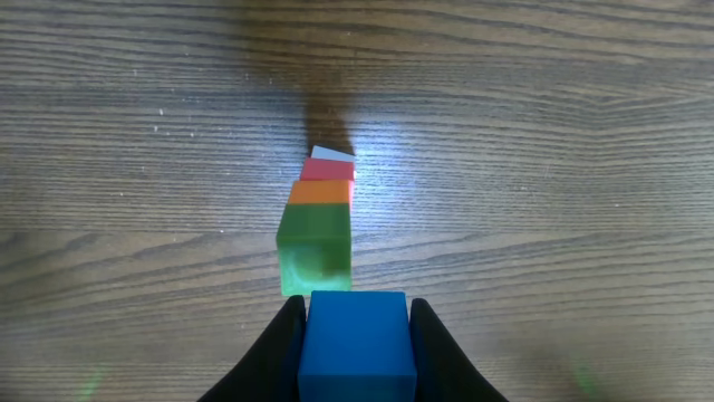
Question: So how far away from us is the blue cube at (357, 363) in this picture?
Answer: 8.1 centimetres

